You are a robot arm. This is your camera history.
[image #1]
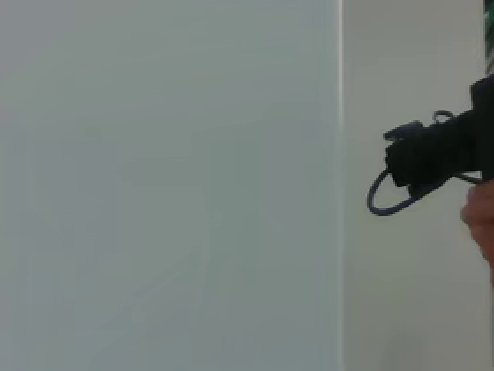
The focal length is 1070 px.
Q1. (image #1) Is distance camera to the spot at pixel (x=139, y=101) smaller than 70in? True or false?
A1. true

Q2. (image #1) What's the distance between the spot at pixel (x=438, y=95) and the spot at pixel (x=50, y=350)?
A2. about 49.2in

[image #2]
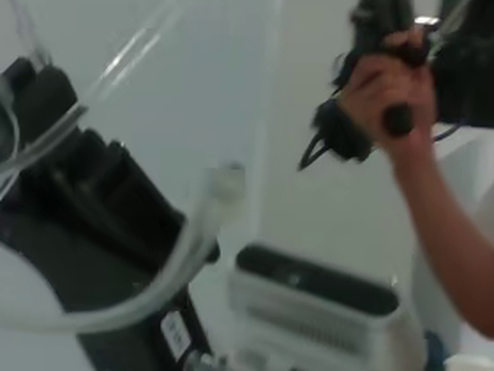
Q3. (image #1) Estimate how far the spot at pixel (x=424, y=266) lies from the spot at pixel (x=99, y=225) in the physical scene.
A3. about 43.7in

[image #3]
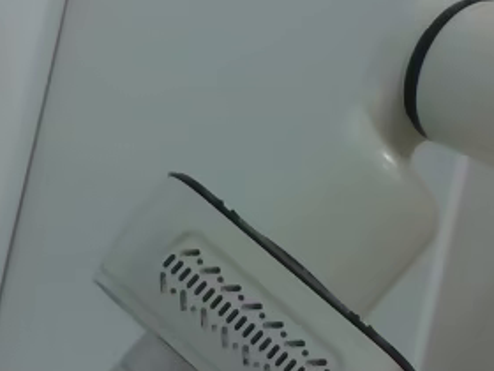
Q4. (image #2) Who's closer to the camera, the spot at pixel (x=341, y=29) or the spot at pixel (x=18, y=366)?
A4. the spot at pixel (x=18, y=366)

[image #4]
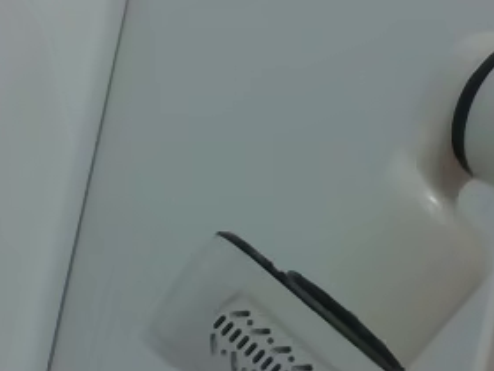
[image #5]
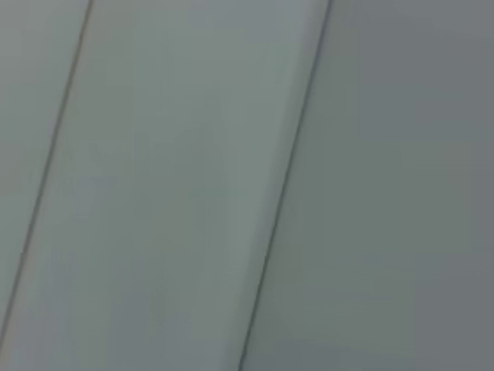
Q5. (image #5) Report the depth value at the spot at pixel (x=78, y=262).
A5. about 30.0in

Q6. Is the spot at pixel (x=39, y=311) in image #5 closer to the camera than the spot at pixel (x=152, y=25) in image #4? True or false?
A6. true

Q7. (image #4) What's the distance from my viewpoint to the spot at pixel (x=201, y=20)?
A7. about 40.2in

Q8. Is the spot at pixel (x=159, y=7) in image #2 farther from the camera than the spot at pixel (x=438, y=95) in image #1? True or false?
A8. false

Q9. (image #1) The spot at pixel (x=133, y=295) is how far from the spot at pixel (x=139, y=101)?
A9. about 6.2in

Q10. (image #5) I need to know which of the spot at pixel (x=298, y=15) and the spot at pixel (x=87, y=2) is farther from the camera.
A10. the spot at pixel (x=298, y=15)

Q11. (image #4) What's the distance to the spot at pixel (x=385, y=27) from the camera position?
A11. about 38.5in

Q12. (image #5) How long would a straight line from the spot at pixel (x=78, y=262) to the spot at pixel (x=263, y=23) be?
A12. about 12.3in

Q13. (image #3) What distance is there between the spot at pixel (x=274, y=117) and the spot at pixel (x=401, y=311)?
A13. about 8.1in

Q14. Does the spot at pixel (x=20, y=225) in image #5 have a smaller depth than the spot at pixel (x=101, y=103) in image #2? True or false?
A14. true

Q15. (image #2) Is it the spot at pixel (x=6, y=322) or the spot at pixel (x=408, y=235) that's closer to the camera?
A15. the spot at pixel (x=6, y=322)

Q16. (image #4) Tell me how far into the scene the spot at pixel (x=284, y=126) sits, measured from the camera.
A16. about 39.0in

